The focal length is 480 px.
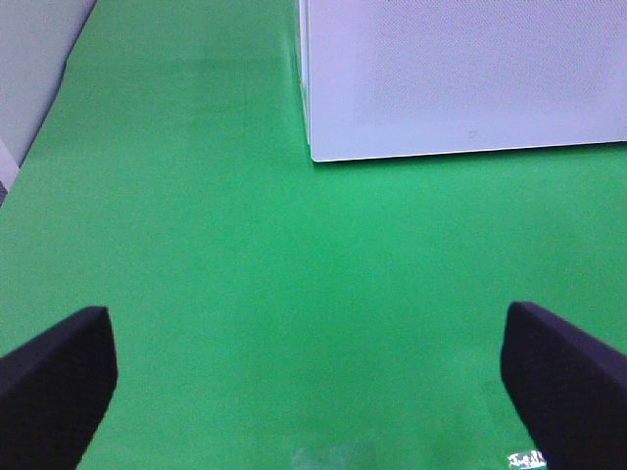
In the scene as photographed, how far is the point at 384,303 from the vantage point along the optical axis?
411 millimetres

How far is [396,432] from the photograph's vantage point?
1.120 feet

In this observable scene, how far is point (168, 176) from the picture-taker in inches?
20.91

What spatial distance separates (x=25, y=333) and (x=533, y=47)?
1.647 feet

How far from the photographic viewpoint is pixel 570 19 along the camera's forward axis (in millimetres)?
415

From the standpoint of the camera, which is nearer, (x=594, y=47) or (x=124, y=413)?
(x=124, y=413)

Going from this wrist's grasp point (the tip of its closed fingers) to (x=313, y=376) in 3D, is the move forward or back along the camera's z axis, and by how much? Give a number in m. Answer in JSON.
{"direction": "forward", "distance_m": 0.251}

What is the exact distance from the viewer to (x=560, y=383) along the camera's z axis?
98 mm

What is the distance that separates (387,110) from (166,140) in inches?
10.48

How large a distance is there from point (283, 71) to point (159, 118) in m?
0.178

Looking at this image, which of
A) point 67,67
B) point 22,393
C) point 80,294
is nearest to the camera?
point 22,393

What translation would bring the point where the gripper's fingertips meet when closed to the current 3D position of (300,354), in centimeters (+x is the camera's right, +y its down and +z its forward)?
(-0.9, 8.0, 26.3)

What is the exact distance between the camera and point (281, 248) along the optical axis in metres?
0.456

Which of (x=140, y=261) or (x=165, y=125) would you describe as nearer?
(x=140, y=261)

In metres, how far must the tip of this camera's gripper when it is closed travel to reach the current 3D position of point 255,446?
0.258

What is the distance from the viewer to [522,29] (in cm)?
41.9

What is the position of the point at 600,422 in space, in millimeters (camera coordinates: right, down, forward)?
(51, 37, 86)

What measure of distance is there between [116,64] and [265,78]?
0.731 feet

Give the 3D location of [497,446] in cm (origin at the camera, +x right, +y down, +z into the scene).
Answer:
(12.6, 15.9, 33.3)

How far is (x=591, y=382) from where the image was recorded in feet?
0.291

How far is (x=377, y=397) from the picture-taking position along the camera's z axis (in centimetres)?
35.8

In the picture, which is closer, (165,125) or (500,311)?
(500,311)

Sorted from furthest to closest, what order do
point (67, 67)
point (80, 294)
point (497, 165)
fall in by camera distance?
1. point (67, 67)
2. point (497, 165)
3. point (80, 294)

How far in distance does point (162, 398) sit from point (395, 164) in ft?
1.055

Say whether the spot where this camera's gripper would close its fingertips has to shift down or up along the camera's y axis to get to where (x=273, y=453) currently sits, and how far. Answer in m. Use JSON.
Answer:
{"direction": "down", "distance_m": 0.134}

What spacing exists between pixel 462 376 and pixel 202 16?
0.667 meters

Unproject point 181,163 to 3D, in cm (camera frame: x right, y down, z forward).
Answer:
(-14.6, -5.7, 54.5)
